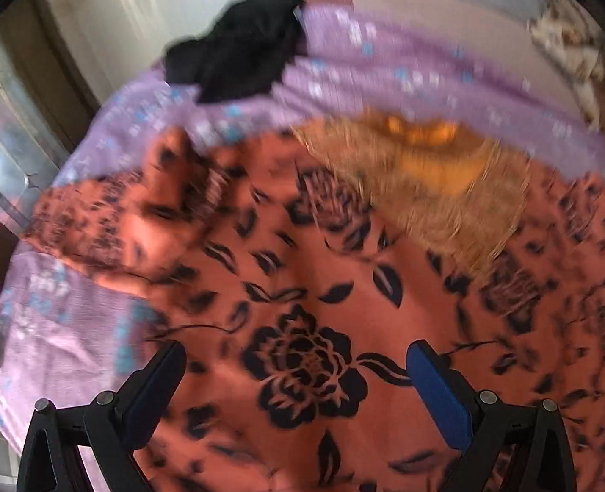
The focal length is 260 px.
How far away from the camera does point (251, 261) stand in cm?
18.0

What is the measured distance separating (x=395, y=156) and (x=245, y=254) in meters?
0.165

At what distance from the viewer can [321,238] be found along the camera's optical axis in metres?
0.187

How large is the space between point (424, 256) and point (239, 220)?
14.3 centimetres

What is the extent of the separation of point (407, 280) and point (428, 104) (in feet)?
0.977

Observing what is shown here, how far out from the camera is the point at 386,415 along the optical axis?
119 millimetres

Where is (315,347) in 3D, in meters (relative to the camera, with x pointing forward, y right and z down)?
(0.145, 0.008, 0.060)

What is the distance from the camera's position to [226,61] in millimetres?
334

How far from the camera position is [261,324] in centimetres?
15.3

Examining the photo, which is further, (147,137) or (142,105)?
(142,105)

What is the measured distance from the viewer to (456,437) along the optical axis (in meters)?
0.054

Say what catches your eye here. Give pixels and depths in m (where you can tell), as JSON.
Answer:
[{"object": "purple flowered bedsheet", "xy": [50, 327]}, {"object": "black garment", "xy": [236, 56], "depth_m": 0.337}]

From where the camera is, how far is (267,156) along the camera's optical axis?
247 mm

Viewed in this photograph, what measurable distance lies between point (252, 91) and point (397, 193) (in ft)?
0.900

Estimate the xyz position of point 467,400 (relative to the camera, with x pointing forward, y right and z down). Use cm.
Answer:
(5.9, 5.3, 4.7)

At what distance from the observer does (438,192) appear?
204 millimetres

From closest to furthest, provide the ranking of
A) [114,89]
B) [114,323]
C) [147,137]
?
[114,323]
[147,137]
[114,89]

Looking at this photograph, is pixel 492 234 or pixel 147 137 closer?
pixel 492 234
